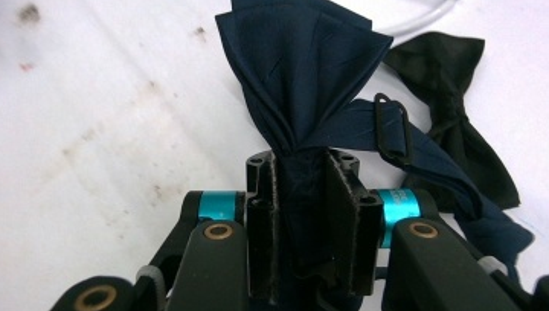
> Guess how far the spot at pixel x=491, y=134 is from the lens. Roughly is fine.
172 mm.
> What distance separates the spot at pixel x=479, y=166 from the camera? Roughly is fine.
151 mm.
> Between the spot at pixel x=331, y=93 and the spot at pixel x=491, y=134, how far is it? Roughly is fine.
126 mm.
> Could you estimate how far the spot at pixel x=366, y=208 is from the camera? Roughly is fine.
74 mm.
